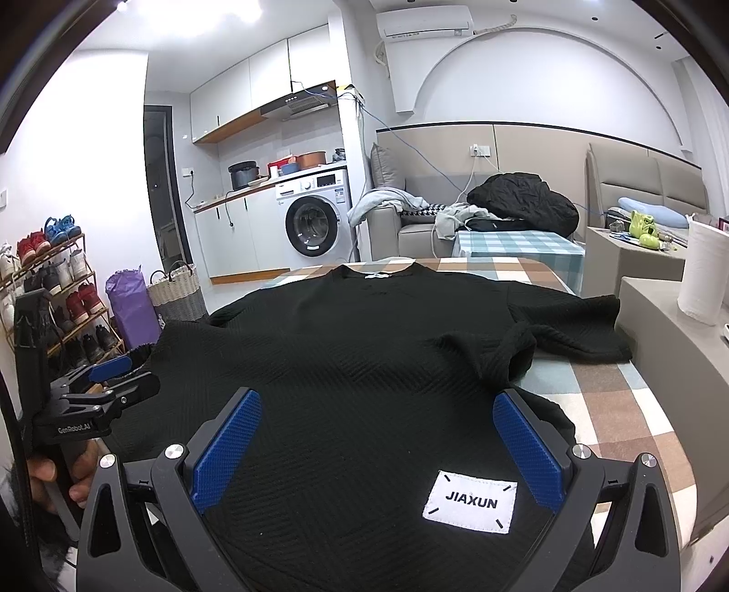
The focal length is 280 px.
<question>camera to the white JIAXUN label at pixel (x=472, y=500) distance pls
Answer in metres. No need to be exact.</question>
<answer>Approximately 0.14 meters.</answer>
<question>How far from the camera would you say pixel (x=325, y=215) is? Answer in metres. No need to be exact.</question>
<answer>The depth is 2.26 meters.</answer>
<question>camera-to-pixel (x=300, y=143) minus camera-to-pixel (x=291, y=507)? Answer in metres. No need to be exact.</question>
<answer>2.41 meters behind.</answer>
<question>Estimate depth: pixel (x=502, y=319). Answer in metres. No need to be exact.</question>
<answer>Depth: 0.35 meters.</answer>
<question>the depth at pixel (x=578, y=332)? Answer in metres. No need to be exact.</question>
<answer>Depth: 0.30 meters.</answer>
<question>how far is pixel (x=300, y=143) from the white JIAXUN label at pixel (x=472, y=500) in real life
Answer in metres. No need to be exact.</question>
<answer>3.26 meters or so.</answer>
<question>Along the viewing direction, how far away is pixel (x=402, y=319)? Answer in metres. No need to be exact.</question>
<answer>Roughly 0.39 meters.</answer>
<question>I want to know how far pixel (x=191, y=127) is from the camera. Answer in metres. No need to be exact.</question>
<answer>2.30 meters.</answer>
